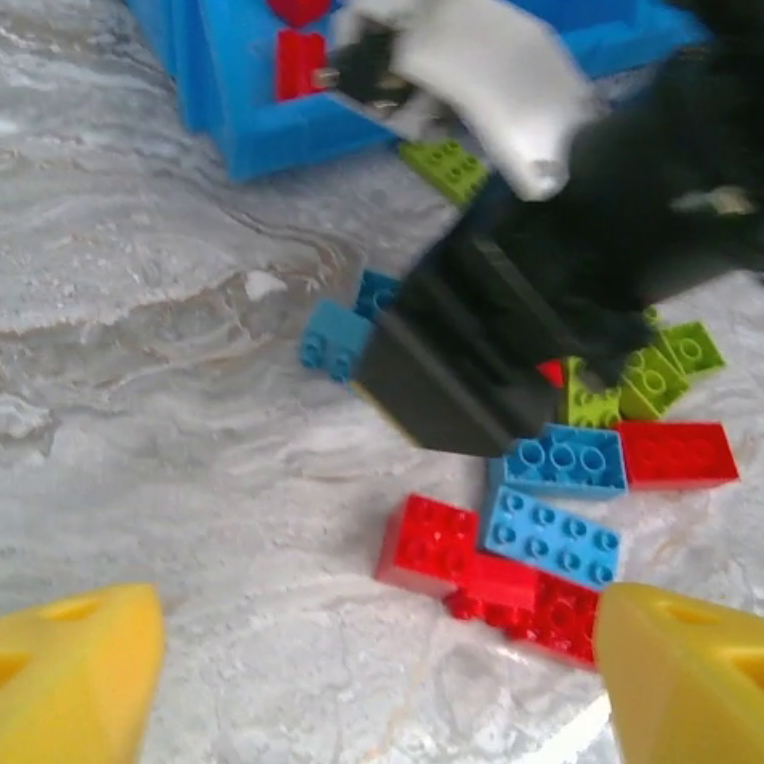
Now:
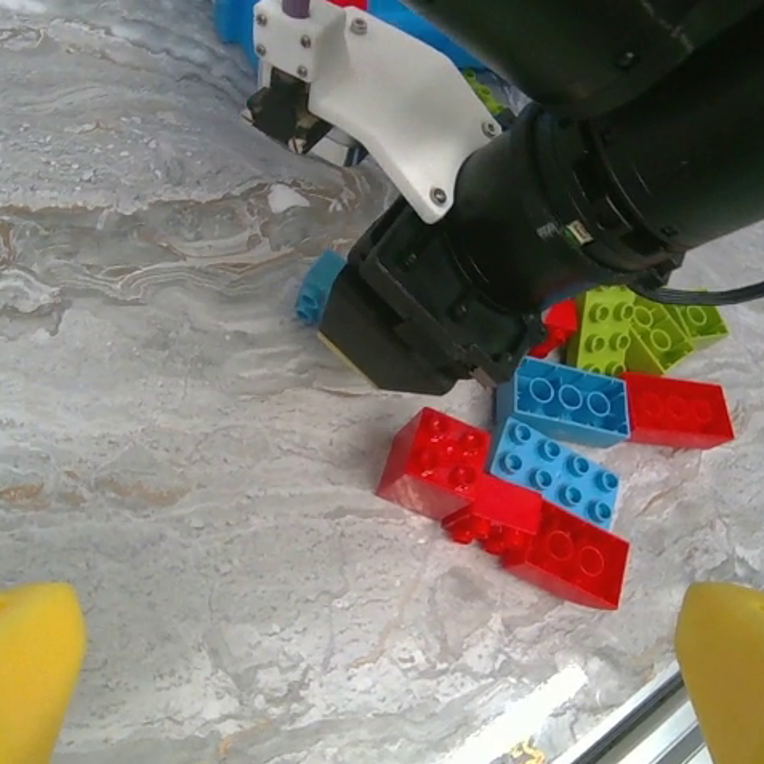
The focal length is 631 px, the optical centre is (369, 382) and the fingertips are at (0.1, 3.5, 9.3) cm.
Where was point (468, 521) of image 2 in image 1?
[464, 601]
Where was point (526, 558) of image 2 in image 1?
[528, 631]
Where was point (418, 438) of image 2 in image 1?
[405, 525]
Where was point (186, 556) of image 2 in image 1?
[190, 665]
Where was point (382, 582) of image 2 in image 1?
[386, 669]
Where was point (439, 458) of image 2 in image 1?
[427, 546]
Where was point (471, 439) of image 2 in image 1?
[458, 522]
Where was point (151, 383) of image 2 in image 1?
[143, 493]
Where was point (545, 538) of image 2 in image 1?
[545, 610]
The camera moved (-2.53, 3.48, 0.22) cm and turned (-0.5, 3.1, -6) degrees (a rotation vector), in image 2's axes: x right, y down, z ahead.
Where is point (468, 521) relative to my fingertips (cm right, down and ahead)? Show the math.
In image 1: (464, 601)
Lens distortion: small
Corrected for the turn = (464, 601) rotated by (0.5, -3.1, 6) degrees = (406, 601)
Disparity in y = 601 − 521 = 80 px
Pixels from centre = 601 − 382 = 219 px
Depth = (focal length × move down − pixels from centre × move ahead) / disparity = (631 × 3.48 − 219 × 0.22) / 80 = (2195.88 − 48.18) / 80 = 2147.7 / 80 = 26.8 cm
Right of the camera = (x − centre x) × depth / focal length = (468 − 369) × 26.8 / 631 = 4.2 cm
Down from the camera = (y − centre y) × depth / focal length = (521 − 382) × 26.8 / 631 = 5.9 cm
From the fingertips = (right, down, depth) − fingertips = (4.2, 5.9, 26.8) − (0.1, 3.5, 9.3) = (4.1, 2.4, 17.5) cm
Between the fingers? no
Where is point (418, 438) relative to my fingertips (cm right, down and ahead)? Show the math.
In image 1: (405, 525)
Lens distortion: small
Corrected for the turn = (405, 525) rotated by (0.5, -3.1, 6) degrees = (356, 520)
Disparity in y = 520 − 438 = 82 px
Pixels from centre = 520 − 382 = 138 px
Depth = (focal length × move down − pixels from centre × move ahead) / disparity = (631 × 3.48 − 138 × 0.22) / 82 = (2195.88 − 30.36) / 82 = 2165.52 / 82 = 26.4 cm
Right of the camera = (x − centre x) × depth / focal length = (418 − 369) × 26.4 / 631 = 2.1 cm
Down from the camera = (y − centre y) × depth / focal length = (438 − 382) × 26.4 / 631 = 2.3 cm
From the fingertips = (right, down, depth) − fingertips = (2.1, 2.3, 26.4) − (0.1, 3.5, 9.3) = (2.0, -1.2, 17.1) cm
Between the fingers? no
